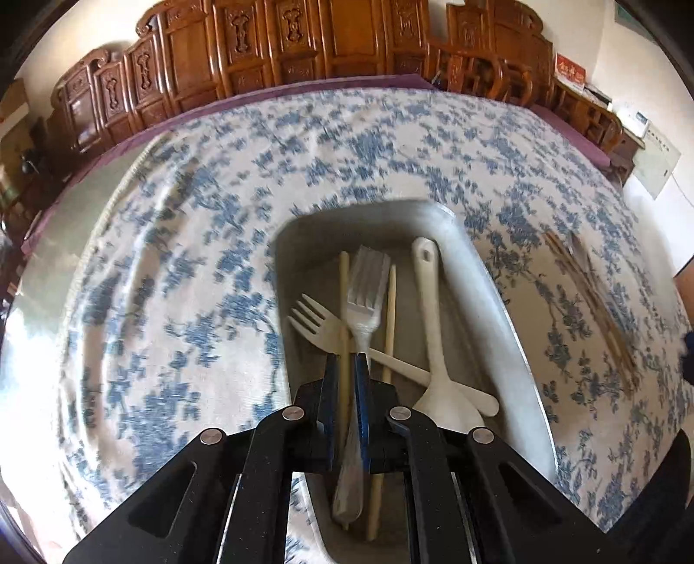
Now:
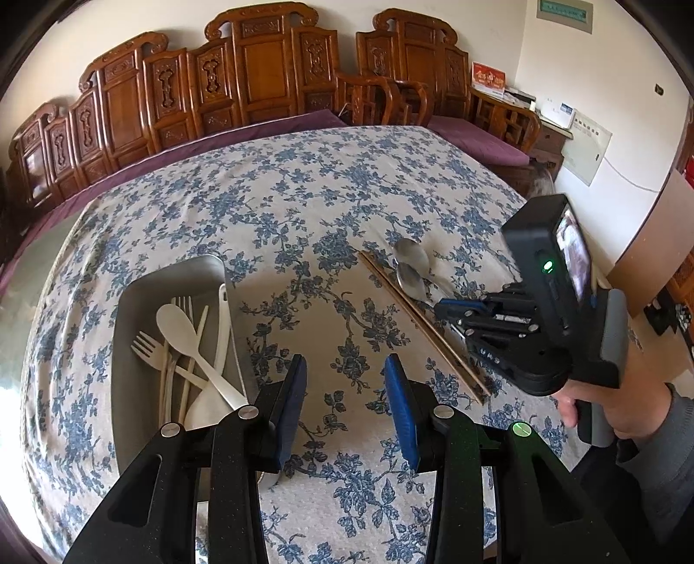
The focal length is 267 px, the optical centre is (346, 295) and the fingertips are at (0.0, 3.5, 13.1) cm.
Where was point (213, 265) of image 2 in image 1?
[419, 214]
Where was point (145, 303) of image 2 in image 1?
[305, 254]
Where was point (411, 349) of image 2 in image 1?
[594, 341]
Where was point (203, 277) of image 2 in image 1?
[397, 228]
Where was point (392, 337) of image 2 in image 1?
[582, 327]
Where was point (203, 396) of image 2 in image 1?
[441, 397]
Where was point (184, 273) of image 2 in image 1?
[376, 218]
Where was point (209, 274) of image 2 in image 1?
[406, 226]
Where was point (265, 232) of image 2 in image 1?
[438, 188]
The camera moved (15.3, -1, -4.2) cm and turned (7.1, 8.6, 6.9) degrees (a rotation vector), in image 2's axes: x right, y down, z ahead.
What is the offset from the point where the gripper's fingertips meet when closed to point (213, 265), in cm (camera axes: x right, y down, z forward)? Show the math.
Match in image 1: (419, 214)
Lens distortion: too large to triangulate
Depth: about 23.2 cm
Right of the camera: about -12.8 cm
Down from the camera: about -2.9 cm
Offset = (right, down, depth) - fingertips = (-12.8, -2.9, 23.2) - (0.0, 3.5, 13.1) = (-12.8, -6.4, 10.1) cm
Between the fingers? no
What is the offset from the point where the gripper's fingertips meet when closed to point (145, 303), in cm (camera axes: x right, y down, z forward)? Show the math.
Match in image 1: (305, 254)
Lens distortion: too large to triangulate
Depth: about 22.1 cm
Right of the camera: about -21.0 cm
Down from the camera: about 0.9 cm
Offset = (right, down, depth) - fingertips = (-21.0, 0.9, 22.1) - (0.0, 3.5, 13.1) = (-21.0, -2.6, 9.0) cm
Between the fingers? no
